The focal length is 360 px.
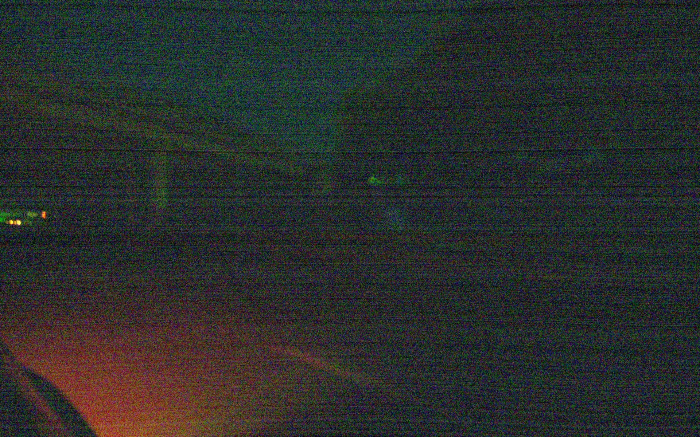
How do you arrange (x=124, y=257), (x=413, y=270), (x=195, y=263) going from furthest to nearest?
(x=124, y=257)
(x=195, y=263)
(x=413, y=270)

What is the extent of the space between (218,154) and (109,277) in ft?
54.5

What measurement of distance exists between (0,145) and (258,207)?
38.8 m

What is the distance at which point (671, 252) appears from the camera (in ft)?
20.0

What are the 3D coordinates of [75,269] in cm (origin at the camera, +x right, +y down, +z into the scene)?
(-873, 165, 1181)

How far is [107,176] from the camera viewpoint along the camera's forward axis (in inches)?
1234

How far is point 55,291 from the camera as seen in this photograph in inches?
314

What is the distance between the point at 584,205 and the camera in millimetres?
24109

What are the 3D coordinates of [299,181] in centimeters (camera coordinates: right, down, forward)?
(-475, -368, 3866)

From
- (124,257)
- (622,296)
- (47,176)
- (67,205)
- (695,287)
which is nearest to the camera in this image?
(695,287)

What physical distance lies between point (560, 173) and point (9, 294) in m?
58.0

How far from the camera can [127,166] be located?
25.8 m

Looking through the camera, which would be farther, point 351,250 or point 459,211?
point 459,211

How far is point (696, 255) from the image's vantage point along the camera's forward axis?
6.04 metres

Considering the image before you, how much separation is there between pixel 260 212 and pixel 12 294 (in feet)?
169

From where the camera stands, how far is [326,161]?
3984 cm

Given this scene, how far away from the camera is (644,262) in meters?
6.68

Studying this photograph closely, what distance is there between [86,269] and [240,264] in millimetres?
4908

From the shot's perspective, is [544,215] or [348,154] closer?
[544,215]

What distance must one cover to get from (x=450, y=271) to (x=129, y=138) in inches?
764

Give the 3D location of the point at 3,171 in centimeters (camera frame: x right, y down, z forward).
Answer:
(-2580, -334, 2748)

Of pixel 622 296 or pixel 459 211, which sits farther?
pixel 459 211

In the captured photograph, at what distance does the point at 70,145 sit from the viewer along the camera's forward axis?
69.2 ft
